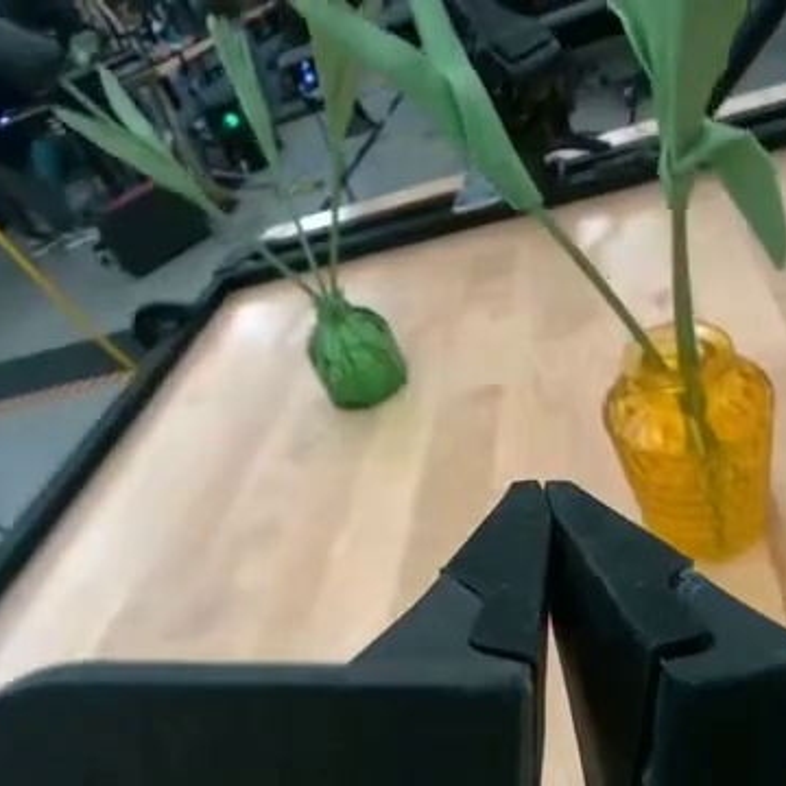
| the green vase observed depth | 0.52 metres. |
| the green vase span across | 0.06 metres. |
